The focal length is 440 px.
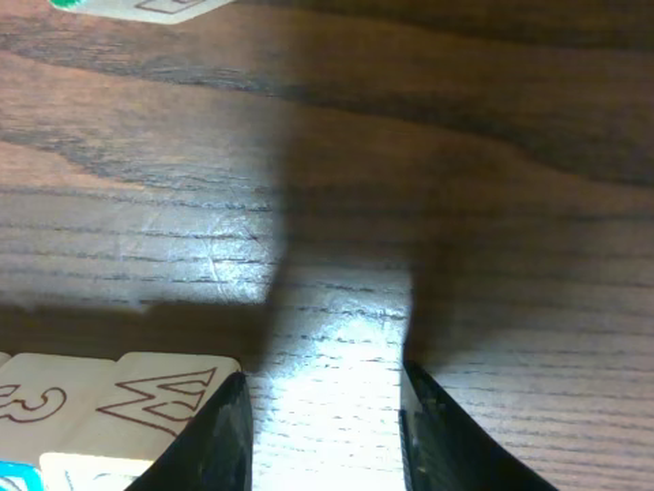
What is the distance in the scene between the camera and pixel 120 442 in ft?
0.264

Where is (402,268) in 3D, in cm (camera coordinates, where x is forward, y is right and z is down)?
(8.9, 1.5, 0.4)

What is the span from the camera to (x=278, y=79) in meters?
0.078

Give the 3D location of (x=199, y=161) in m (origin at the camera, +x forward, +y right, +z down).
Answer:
(0.085, -0.025, -0.016)

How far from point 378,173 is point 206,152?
3.3 centimetres

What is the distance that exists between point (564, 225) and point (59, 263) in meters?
0.106

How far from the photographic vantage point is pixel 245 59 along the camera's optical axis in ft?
0.252

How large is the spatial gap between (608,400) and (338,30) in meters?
0.093

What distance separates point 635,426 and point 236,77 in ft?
0.362

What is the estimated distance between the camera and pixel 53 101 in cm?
8.3

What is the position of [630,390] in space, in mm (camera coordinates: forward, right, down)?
(95, 64, 31)

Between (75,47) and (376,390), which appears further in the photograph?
(376,390)

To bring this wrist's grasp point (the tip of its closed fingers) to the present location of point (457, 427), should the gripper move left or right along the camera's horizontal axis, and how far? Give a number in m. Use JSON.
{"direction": "right", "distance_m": 0.023}

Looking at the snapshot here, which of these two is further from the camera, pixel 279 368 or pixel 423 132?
pixel 279 368

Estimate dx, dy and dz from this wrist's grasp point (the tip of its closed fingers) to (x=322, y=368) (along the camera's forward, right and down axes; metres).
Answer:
(0.006, 0.002, -0.006)

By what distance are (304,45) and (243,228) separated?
36 millimetres

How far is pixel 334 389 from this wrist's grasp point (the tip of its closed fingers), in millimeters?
10

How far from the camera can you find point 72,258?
9.6 cm

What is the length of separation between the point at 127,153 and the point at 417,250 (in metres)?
0.060

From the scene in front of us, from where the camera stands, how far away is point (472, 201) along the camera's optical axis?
0.083 metres

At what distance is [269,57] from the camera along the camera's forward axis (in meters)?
0.076

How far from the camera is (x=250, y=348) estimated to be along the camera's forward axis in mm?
101

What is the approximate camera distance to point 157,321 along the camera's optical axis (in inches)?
3.96
